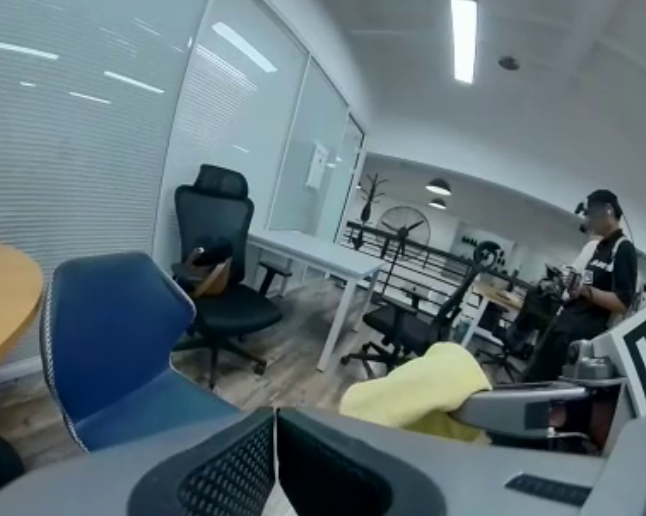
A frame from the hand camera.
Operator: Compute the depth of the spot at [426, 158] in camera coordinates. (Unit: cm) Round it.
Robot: 366
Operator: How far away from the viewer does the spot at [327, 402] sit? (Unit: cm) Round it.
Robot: 137
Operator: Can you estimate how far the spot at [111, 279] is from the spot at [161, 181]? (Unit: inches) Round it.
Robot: 34
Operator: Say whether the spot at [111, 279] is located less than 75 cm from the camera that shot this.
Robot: yes
